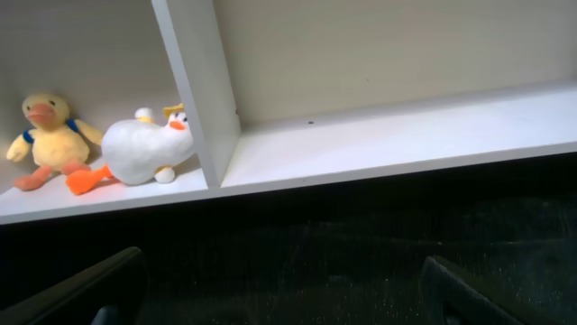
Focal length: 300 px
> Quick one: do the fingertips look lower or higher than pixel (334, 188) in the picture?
The fingertips are lower in the picture.
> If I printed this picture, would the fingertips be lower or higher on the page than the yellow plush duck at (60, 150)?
The fingertips are lower in the picture.
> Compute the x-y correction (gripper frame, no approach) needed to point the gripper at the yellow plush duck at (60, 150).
It's 31.4 centimeters to the left and 9.8 centimeters down in the gripper's frame.
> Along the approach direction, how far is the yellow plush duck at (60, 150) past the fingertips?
About 28.3 centimeters along the axis.
